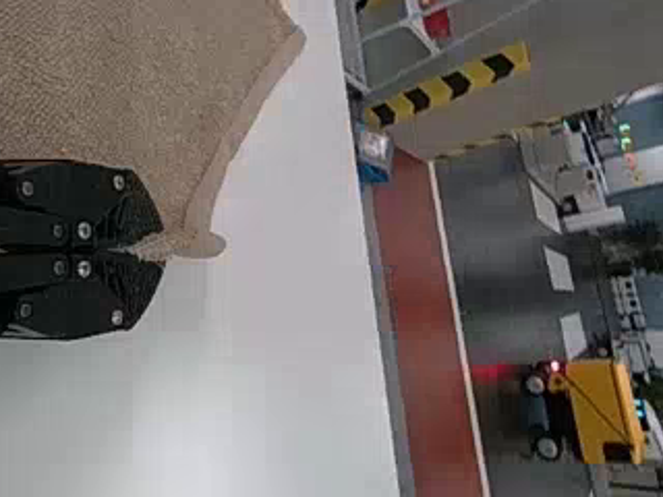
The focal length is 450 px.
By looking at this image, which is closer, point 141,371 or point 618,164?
point 141,371

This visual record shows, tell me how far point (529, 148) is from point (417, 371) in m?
5.036

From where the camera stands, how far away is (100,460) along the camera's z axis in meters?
0.190

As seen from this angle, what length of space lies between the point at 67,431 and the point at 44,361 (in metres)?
0.031

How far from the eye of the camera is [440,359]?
2659 mm

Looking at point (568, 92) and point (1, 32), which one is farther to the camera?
point (568, 92)

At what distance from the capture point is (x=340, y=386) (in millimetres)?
339

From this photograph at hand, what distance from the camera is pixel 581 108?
2.410 m

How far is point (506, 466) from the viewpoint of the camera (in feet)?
10.524

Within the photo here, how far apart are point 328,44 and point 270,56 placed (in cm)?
11.0

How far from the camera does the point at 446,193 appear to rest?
11.020 feet

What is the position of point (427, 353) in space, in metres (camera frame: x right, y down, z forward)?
(0.536, 0.585, 2.537)

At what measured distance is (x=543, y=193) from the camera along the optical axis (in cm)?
700.3

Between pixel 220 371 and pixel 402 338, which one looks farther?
pixel 402 338

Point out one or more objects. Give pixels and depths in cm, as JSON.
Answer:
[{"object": "yellow vehicle", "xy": [599, 411], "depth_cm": 347.2}]

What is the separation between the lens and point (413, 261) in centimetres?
262.9

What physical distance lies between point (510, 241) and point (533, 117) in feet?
7.837

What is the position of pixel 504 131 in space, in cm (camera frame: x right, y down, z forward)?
(98.4, -66.8, 259.5)
